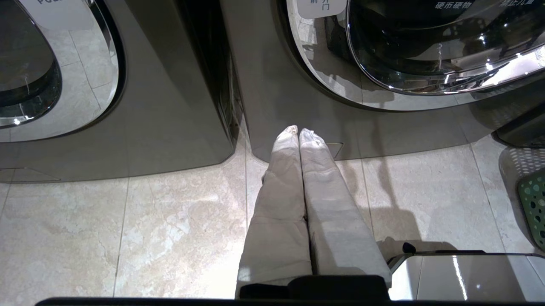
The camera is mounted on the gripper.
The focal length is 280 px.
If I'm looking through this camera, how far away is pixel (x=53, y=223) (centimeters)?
Close to 78.7 centimeters.

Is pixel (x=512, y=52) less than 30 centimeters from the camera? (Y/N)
N

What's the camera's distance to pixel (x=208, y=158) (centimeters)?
Roughly 76.3 centimeters from the viewpoint.

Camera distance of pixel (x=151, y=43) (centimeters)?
36.1 centimeters or so.

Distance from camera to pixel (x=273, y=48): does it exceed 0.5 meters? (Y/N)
N

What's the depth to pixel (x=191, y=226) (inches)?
30.2 inches, roughly.

